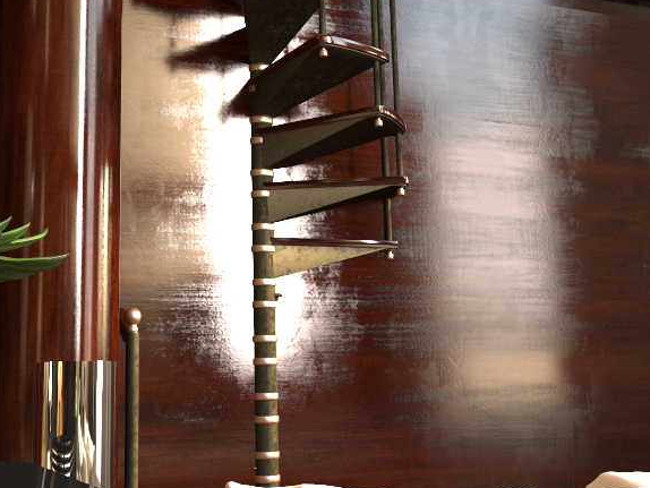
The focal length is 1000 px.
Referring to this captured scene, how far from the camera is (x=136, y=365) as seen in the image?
2.66 m

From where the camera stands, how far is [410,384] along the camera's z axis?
3.18 meters

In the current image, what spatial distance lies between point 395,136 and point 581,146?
899 millimetres

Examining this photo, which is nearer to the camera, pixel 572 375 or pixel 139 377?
pixel 139 377

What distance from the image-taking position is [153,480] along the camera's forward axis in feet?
9.23

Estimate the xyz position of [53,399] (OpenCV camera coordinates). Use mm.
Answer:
(-309, 176, 1154)

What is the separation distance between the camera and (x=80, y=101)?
8.12ft

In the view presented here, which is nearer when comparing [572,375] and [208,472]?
[208,472]

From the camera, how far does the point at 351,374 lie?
3105 millimetres

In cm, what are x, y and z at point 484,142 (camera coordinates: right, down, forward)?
(55, -35, 343)

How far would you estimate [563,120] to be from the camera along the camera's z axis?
3.59m

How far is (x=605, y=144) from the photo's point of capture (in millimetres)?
3651

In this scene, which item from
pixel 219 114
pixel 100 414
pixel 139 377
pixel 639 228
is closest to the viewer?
pixel 100 414

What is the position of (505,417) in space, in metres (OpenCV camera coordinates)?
(0.59, 0.56, 3.31)

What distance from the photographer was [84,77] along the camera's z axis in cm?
249

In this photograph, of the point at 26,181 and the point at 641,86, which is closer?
the point at 26,181

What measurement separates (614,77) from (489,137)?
63 centimetres

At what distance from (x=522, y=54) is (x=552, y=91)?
0.17 m

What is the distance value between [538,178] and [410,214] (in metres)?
0.54

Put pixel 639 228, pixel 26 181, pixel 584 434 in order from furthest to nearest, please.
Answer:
1. pixel 639 228
2. pixel 584 434
3. pixel 26 181

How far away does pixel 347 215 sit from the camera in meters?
3.17

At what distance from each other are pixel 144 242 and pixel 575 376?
5.08 feet

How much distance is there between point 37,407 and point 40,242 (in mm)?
1301
